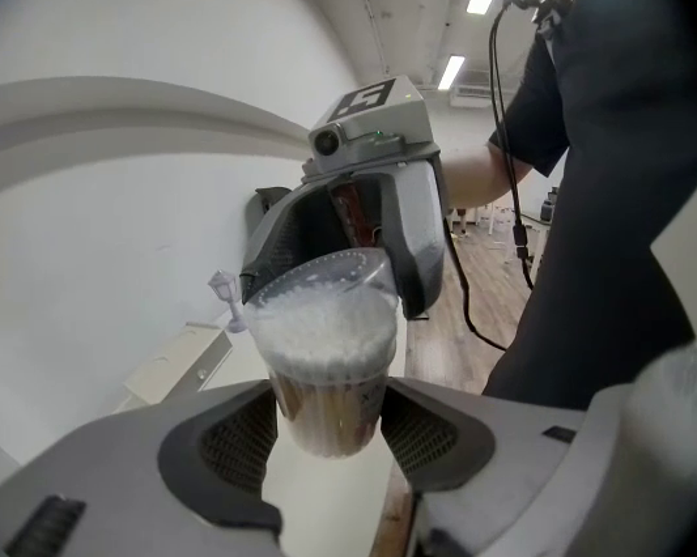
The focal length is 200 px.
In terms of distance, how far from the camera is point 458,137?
343.9cm

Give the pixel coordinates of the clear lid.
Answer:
(335,271)

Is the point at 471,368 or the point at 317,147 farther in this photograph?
the point at 471,368

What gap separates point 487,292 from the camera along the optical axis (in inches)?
77.82

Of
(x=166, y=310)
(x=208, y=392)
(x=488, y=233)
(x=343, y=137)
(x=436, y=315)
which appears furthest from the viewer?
(x=488, y=233)

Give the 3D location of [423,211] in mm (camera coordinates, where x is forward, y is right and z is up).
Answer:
(76, 31, 27)

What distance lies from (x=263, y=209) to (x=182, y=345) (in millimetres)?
756

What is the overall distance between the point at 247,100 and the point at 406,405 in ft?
3.150

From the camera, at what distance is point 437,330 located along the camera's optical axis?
60.64 inches

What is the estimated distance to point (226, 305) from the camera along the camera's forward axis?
0.707m

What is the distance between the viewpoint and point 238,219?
30.30 inches

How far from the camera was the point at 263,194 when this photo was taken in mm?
791

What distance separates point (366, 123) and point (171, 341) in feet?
1.972

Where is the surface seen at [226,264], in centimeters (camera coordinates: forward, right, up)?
(71.7, -49.7, 5.6)

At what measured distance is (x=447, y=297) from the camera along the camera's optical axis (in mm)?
1961

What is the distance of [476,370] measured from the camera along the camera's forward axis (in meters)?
1.141

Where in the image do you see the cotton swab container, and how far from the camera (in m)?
(327, 362), 0.069 m

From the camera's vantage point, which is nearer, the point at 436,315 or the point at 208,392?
the point at 208,392

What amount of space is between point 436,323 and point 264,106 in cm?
185.1
